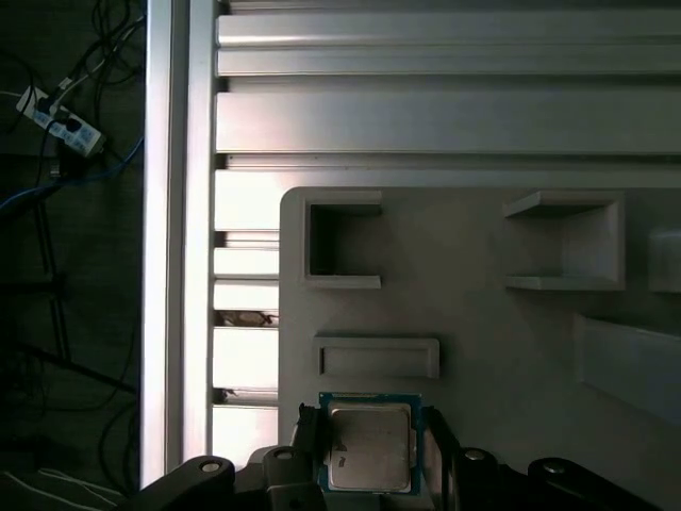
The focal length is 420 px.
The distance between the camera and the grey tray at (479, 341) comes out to 20.0cm.
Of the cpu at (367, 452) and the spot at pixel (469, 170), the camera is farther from the spot at pixel (469, 170).
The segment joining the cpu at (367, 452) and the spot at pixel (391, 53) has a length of 18.4cm.
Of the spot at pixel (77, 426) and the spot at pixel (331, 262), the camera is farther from the spot at pixel (77, 426).
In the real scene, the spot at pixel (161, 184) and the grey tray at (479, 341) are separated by 17.6cm, point to point.
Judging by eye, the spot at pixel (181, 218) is 21.7cm from the camera.
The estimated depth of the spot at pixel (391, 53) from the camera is 21.1cm.
